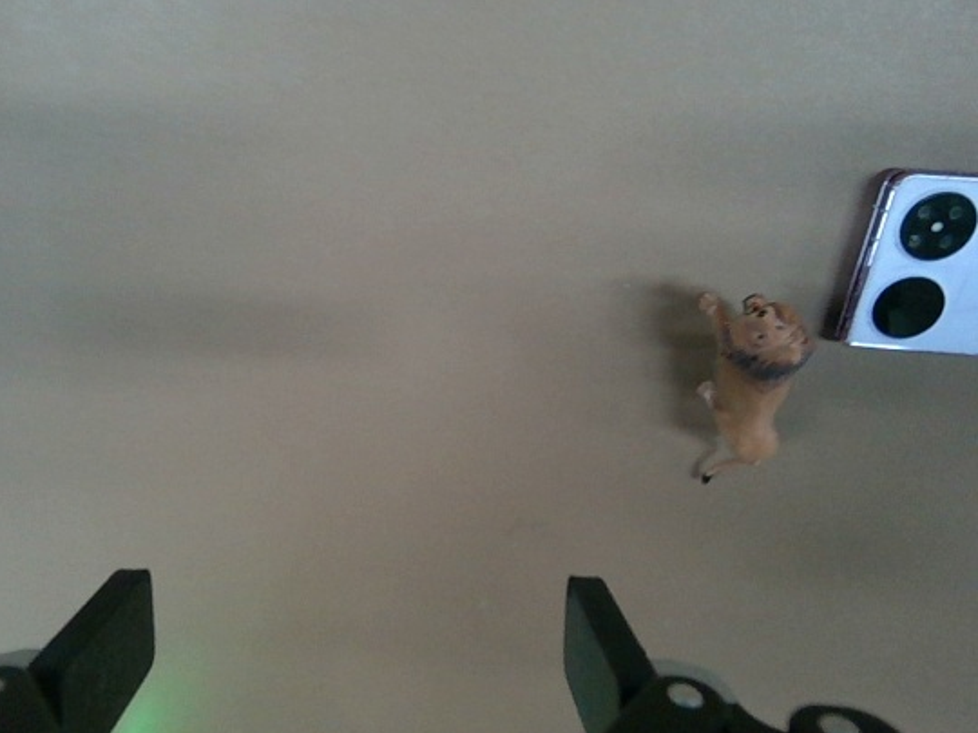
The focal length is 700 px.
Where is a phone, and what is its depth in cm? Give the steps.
Pixel: (911, 299)
Edges: (904, 350), (915, 171)
Size in the image = √((915 − 904)² + (350 − 171)²) = 179 px
Real size ≈ 8.7 cm
Depth = focal length × real size / size in the image = 700 × 8.7 / 179 = 34.0 cm
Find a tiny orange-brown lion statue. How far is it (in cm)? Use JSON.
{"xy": [763, 342], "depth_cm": 29.5}
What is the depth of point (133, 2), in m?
0.340
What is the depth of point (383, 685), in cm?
49.5
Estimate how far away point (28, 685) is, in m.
0.107
